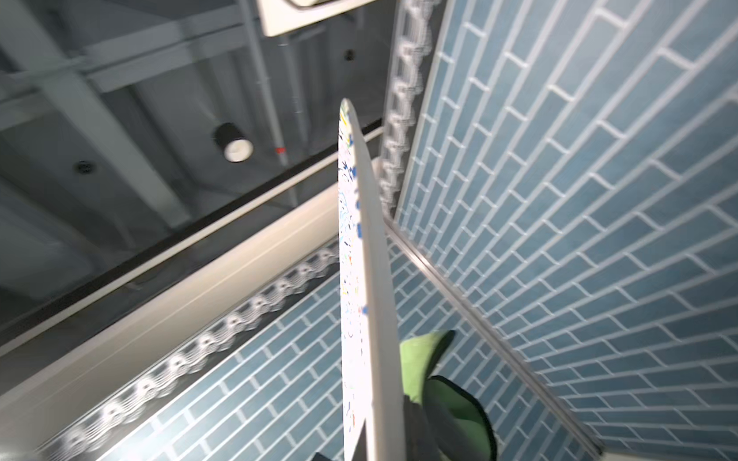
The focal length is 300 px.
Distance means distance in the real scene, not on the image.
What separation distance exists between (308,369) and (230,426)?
20.9 centimetres

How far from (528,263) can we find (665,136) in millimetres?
331

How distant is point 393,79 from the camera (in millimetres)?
648

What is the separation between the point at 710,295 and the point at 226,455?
3.154ft

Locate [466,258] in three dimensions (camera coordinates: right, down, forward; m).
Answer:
(0.266, 0.072, 0.785)

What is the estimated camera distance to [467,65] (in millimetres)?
510

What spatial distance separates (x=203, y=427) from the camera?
713 mm

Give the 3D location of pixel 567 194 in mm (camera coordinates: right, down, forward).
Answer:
(336, -57, 485)

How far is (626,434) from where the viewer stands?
0.651 metres

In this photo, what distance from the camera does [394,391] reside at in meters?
0.074

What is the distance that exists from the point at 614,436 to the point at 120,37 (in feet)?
7.576

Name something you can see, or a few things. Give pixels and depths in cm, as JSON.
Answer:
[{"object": "plate", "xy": [367, 291], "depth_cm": 8.2}]

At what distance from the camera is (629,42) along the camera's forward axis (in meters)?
0.337

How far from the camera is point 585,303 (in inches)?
22.27

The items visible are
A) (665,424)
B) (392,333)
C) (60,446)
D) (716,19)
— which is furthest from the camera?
(60,446)

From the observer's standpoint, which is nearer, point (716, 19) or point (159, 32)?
point (716, 19)

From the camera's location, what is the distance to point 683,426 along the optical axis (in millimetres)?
526

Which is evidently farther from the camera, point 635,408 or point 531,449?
point 531,449
